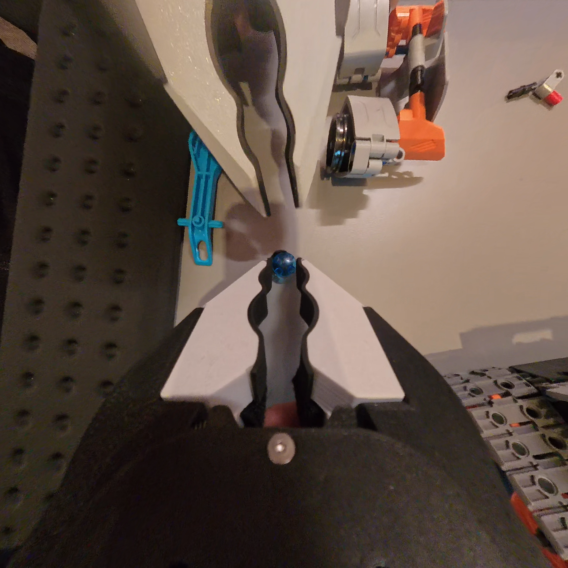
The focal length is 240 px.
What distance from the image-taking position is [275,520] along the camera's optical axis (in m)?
0.040

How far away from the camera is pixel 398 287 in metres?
0.160

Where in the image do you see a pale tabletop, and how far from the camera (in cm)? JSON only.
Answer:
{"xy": [399, 261], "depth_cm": 16.1}

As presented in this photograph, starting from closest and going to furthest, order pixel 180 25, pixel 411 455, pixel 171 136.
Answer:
pixel 411 455, pixel 180 25, pixel 171 136

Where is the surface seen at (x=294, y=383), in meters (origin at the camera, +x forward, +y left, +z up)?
(0.157, -0.007, -0.065)

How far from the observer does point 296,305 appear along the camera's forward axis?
6.32 inches

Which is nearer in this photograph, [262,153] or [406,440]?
[406,440]

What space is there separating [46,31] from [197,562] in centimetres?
26.4

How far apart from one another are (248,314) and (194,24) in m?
0.100

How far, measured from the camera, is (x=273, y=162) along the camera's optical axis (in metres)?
0.165

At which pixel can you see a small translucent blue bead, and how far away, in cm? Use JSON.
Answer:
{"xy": [283, 265], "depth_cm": 14.8}

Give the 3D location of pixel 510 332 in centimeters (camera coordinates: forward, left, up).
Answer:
(15.8, -15.0, -3.2)

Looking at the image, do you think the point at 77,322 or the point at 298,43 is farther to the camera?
the point at 77,322

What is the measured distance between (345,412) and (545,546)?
0.122 metres

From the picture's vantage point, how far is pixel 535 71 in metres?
0.166

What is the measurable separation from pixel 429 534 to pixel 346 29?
0.673 ft

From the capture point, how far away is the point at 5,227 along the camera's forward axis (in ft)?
0.706

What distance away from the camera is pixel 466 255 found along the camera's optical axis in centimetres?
16.1

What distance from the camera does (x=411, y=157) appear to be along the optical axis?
148mm
